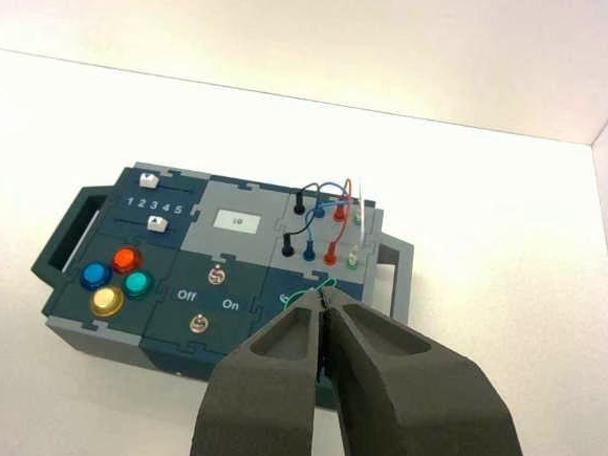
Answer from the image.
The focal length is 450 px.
the spot at pixel (373, 103) rearward offset from the spot at pixel (564, 290):
16.6 centimeters
closer one (the spot at pixel (127, 438), the spot at pixel (55, 209)):
the spot at pixel (127, 438)
nearest to cam (the spot at pixel (567, 325)|the spot at pixel (337, 33)):
the spot at pixel (567, 325)
est. distance the spot at pixel (564, 290) to the spot at pixel (337, 33):
45.4 centimeters
the spot at pixel (69, 391) distance from viewpoint:
47.3 centimeters
